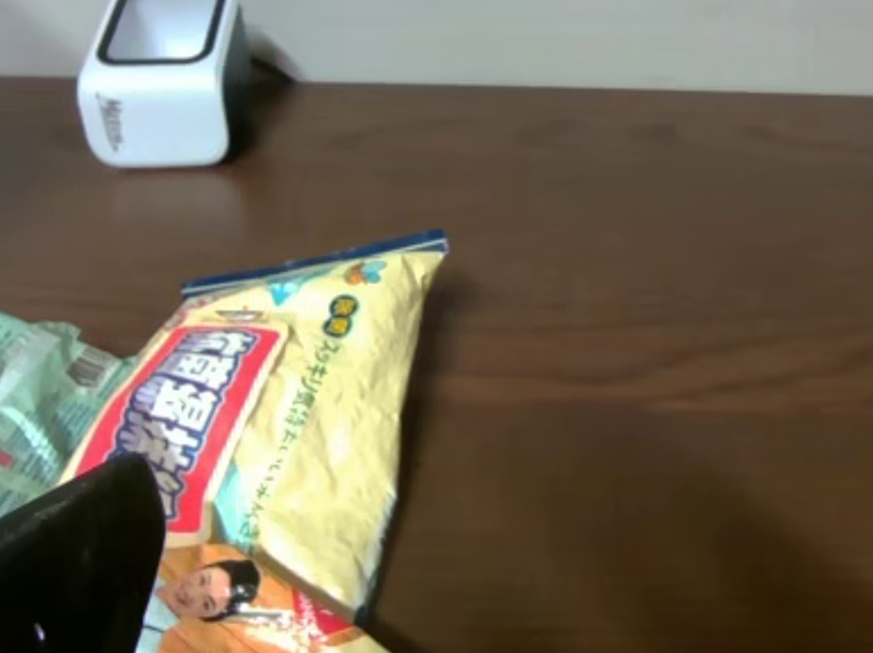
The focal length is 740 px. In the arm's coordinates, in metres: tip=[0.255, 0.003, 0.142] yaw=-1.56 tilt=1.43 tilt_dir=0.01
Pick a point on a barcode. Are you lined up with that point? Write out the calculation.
Barcode: pixel (89, 368)
Where the gripper would land, going straight down: below the image
Error right in the image: about -0.174 m
Error up in the image: about 0.160 m
Image right, in the arm's axes = (cos(yaw), sin(yaw)) = (cos(-1.56), sin(-1.56)) = (0.011, -1.000)
Image up, in the arm's axes = (-sin(yaw), cos(yaw)) = (1.000, 0.011)
Move = error right * image right + error up * image up = -0.174 * (0.011, -1.000) + 0.160 * (1.000, 0.011) = (0.158, 0.176) m
Target = tip + move = (0.255, 0.003) + (0.158, 0.176) = (0.413, 0.179) m
Length of the move = sqrt(0.158^2 + 0.176^2) = 0.237 m
Lined up (within 0.02 m)? 0.237 >= 0.02, so no
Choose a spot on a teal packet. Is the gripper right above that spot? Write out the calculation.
Teal packet: pixel (19, 382)
Where the gripper would land, going straight down: below the image
Error right in the image: about -0.185 m
Error up in the image: about 0.136 m
Image right, in the arm's axes = (cos(yaw), sin(yaw)) = (cos(-1.56), sin(-1.56)) = (0.011, -1.000)
Image up, in the arm's axes = (-sin(yaw), cos(yaw)) = (1.000, 0.011)
Move = error right * image right + error up * image up = -0.185 * (0.011, -1.000) + 0.136 * (1.000, 0.011) = (0.134, 0.186) m
Target = tip + move = (0.255, 0.003) + (0.134, 0.186) = (0.389, 0.189) m
Length of the move = sqrt(0.134^2 + 0.186^2) = 0.229 m
Lined up (within 0.02 m)? 0.229 >= 0.02, so no
